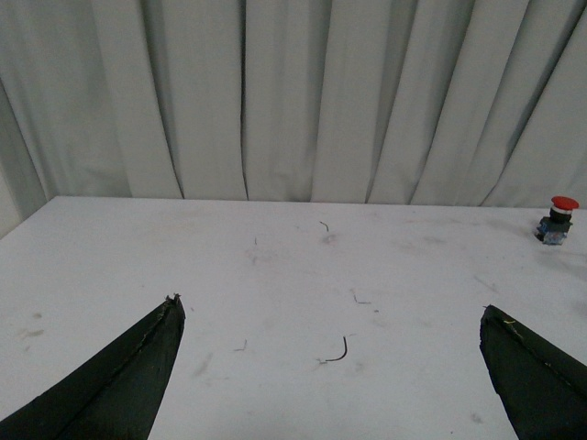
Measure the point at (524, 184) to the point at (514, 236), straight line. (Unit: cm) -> 11.7 cm
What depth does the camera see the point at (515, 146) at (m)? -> 0.631 m
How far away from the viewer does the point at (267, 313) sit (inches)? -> 17.7 in
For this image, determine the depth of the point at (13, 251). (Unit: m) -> 0.540 m
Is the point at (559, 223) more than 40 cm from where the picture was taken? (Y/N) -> Y
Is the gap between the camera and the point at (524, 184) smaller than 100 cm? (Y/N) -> Y
